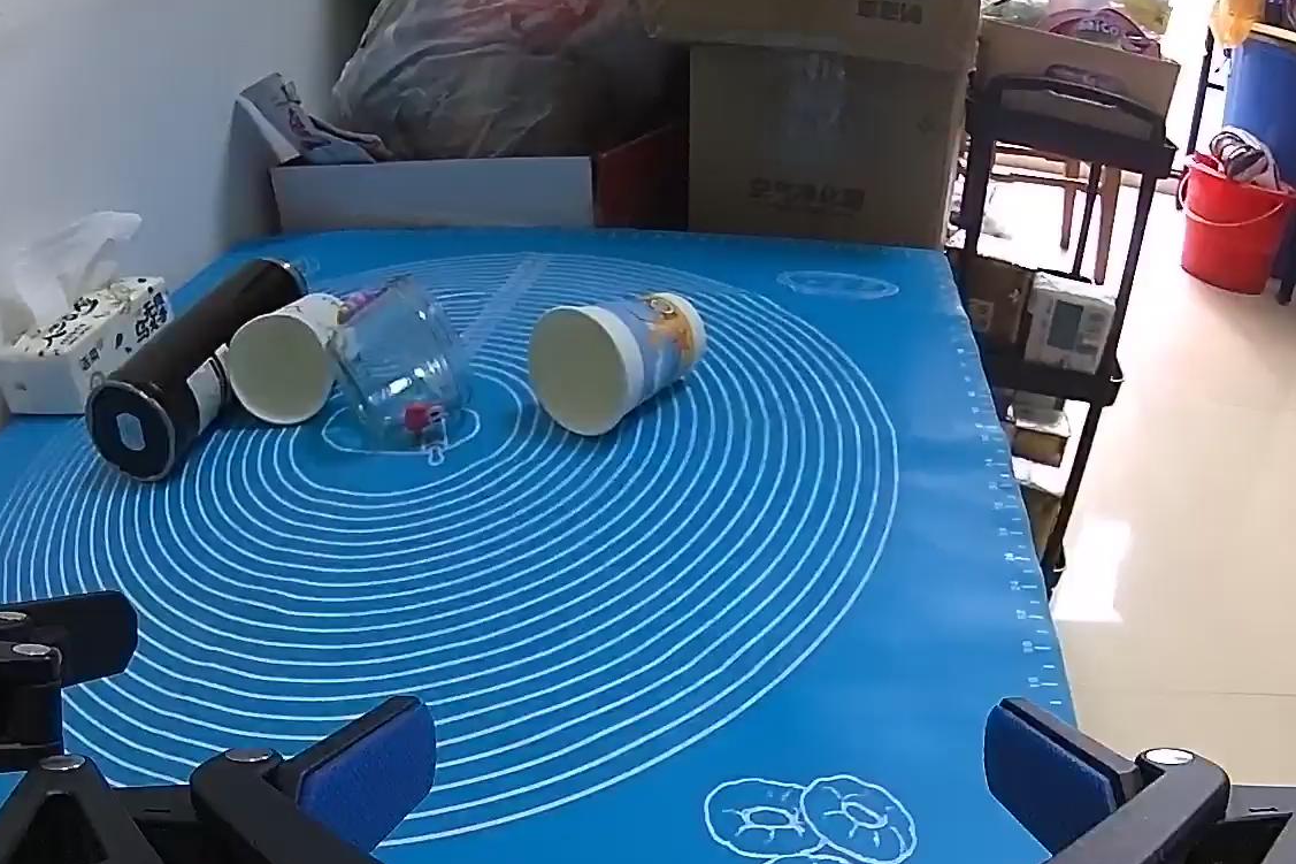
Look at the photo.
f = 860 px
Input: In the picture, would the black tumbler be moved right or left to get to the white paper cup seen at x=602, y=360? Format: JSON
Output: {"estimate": "right"}
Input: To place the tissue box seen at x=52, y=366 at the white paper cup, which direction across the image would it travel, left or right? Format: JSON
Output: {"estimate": "right"}
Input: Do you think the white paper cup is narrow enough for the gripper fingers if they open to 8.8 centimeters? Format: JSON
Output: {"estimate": true}
